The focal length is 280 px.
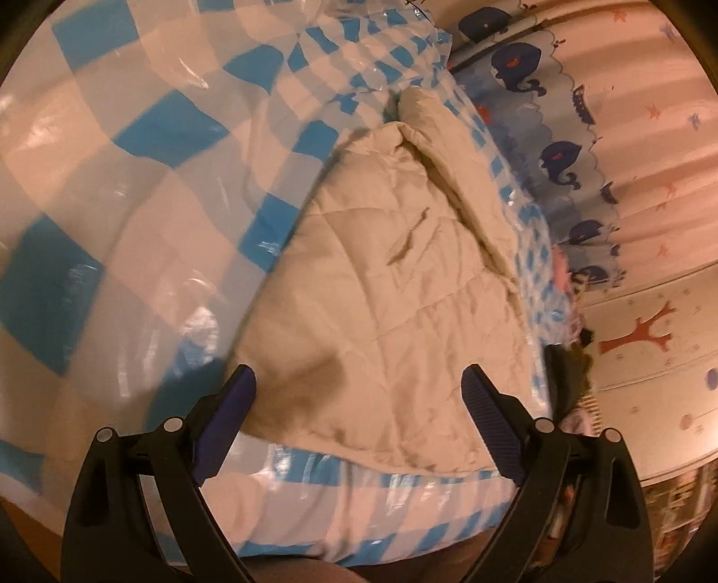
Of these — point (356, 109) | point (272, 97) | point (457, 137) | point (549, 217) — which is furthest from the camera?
point (549, 217)

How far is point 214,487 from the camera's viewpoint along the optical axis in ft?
0.331

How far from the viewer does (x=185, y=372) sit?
105 millimetres

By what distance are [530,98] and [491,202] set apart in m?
0.700

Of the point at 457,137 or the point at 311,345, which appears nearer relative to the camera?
the point at 311,345

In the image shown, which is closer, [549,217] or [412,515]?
[412,515]

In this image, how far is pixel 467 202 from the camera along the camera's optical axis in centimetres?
37.0

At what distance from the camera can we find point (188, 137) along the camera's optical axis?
0.115 meters

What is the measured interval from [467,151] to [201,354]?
0.457 metres

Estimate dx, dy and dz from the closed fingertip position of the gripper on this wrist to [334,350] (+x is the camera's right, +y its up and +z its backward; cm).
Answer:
(-1.2, 0.2, -2.4)

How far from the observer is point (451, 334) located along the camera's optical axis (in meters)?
0.271

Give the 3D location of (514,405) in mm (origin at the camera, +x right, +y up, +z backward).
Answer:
(53, -38, -77)

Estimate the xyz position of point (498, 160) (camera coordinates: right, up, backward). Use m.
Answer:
(0.428, 0.399, -0.683)

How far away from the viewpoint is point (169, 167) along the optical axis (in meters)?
0.106

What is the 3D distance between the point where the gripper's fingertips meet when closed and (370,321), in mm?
54

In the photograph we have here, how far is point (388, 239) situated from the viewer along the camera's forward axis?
0.720 ft

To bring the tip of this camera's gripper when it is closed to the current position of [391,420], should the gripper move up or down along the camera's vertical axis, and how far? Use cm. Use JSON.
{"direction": "down", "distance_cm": 5.6}

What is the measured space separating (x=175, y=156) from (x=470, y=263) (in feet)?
1.175

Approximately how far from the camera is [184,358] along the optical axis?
0.106 meters

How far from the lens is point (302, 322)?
0.147 m

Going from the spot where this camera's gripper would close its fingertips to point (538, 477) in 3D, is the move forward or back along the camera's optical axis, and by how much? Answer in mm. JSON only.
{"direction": "back", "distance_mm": 85}

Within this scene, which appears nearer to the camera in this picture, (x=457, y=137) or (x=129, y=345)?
(x=129, y=345)

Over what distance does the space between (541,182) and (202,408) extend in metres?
1.329

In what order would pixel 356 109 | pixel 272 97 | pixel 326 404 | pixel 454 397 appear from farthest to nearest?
pixel 356 109, pixel 454 397, pixel 272 97, pixel 326 404

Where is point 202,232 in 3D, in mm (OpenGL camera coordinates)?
(-79, 31, -123)

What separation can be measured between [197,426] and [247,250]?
0.106 m

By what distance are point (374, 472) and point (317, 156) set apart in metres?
0.258
